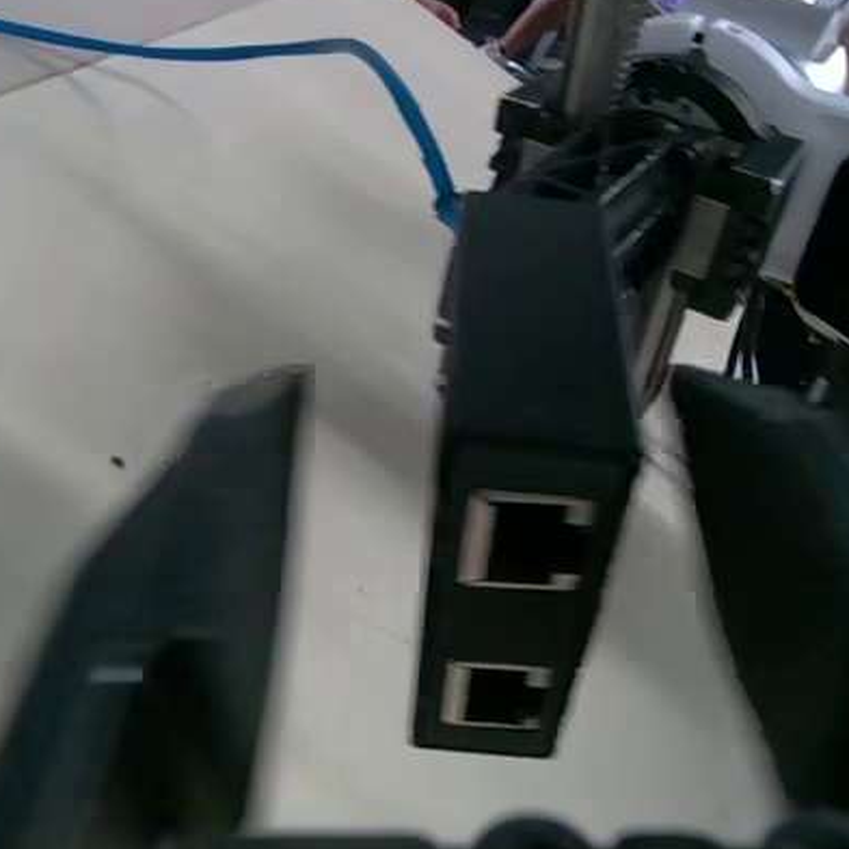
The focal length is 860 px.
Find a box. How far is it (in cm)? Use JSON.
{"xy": [530, 459], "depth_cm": 7.9}
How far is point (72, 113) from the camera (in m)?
0.322
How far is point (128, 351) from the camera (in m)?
0.256
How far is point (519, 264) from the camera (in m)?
0.099
